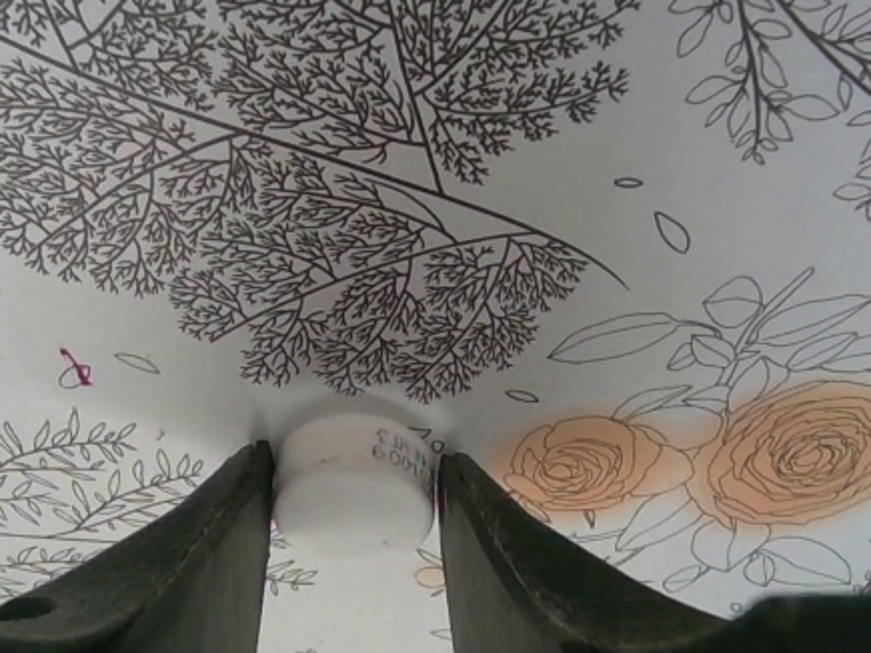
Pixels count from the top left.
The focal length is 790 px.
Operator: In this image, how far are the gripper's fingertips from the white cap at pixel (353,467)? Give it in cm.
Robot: about 1.3 cm
